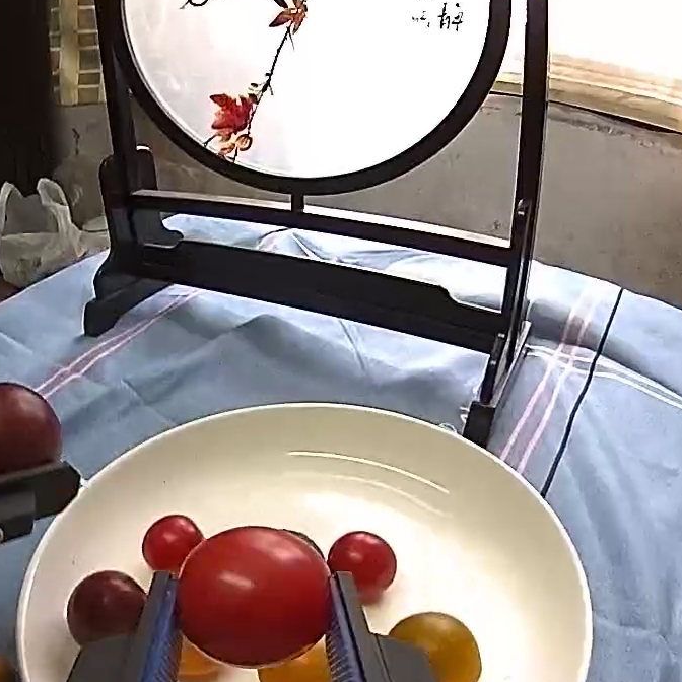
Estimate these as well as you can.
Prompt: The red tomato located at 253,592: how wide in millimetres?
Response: 29

